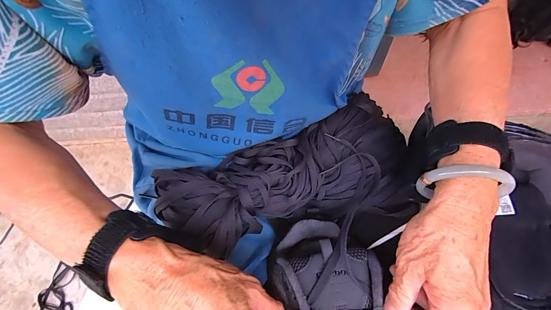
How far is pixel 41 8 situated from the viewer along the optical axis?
0.180m

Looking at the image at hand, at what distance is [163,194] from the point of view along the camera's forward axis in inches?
10.98

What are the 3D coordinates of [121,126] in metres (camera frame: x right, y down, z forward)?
(-0.472, -0.088, 0.797)

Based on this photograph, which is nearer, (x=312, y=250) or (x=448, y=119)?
(x=448, y=119)

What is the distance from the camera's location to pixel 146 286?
0.172m

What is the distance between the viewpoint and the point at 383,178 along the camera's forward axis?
0.980 feet

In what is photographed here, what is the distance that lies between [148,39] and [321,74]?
0.164 m

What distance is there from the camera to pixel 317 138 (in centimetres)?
32.9

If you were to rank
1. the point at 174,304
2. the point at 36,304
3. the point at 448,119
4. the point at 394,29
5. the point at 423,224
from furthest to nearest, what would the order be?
1. the point at 36,304
2. the point at 394,29
3. the point at 448,119
4. the point at 423,224
5. the point at 174,304

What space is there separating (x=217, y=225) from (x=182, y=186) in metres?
0.056

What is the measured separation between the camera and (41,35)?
0.628ft

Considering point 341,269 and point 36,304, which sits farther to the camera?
point 36,304

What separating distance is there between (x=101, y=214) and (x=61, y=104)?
11.0 cm

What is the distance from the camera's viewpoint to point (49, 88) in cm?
21.0

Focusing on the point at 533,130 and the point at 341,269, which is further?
the point at 533,130

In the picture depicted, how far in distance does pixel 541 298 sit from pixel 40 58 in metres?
0.490

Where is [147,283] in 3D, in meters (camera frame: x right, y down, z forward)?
(-0.085, 0.085, 0.172)

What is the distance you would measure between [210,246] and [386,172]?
0.210m

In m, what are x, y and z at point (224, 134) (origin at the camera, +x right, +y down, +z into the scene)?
(-0.055, -0.022, 0.279)

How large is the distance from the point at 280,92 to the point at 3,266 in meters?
0.942

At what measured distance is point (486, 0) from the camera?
0.233 meters

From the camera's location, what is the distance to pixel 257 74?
22.0 centimetres

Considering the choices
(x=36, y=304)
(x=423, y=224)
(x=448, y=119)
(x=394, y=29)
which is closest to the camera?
(x=423, y=224)
